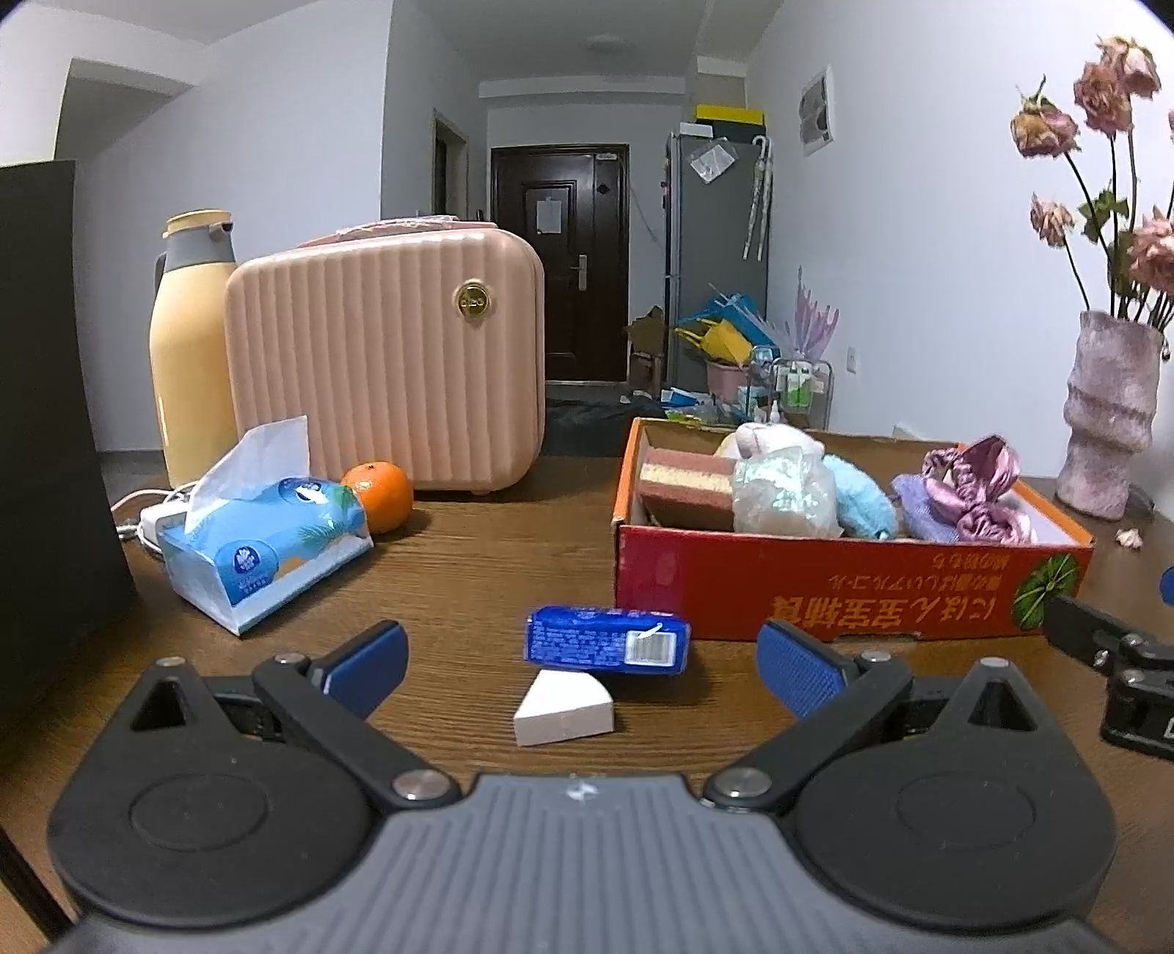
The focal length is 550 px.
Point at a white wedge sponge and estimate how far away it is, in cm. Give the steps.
Location: (563, 709)
Edges: (515, 712), (610, 695)
Apparent size = sqrt((610 - 515)**2 + (712 - 695)**2) = 97 px
Physical size ~ 4.3 cm
Depth = focal length * physical size / apparent size = 550 * 4.3 / 97 = 24.4 cm
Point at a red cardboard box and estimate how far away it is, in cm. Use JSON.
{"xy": [844, 584], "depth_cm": 27.6}
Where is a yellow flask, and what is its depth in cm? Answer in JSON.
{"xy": [189, 346], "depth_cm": 45.1}
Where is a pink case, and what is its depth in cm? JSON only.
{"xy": [389, 360], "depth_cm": 44.0}
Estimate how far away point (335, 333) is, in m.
0.431
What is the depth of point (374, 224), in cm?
47.9
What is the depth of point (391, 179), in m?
2.371
